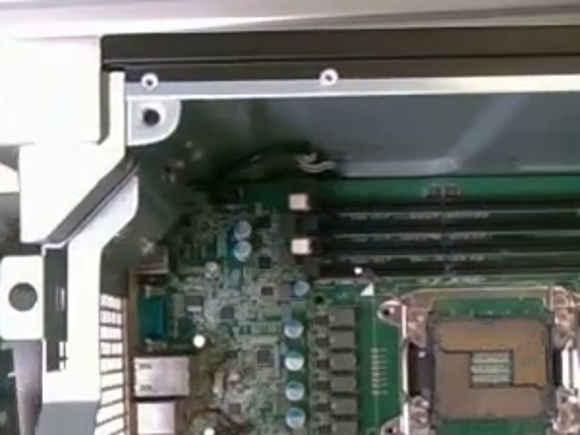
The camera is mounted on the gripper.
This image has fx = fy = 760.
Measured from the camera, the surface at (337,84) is 218 mm away.
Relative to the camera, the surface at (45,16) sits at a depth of 405 mm.
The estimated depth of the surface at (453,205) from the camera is 364 mm.
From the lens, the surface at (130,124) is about 219 mm away.
